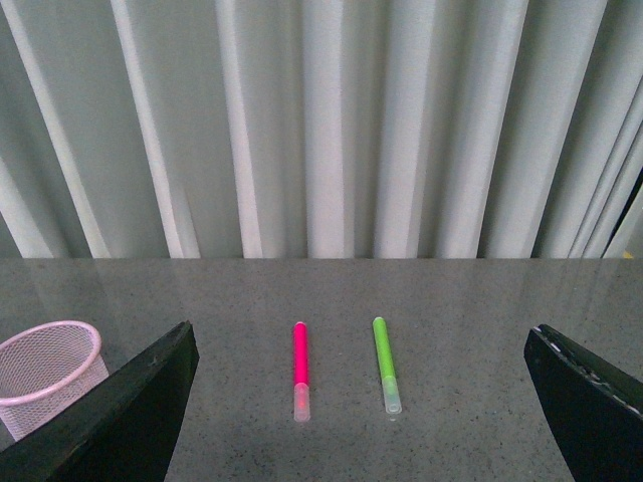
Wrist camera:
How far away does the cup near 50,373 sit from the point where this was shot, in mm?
365 mm
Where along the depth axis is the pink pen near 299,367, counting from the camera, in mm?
435 mm
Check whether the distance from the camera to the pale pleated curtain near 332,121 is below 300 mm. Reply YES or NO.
NO
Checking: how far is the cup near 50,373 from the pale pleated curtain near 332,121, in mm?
434 mm
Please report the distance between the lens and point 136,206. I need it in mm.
666 mm
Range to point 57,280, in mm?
613 mm
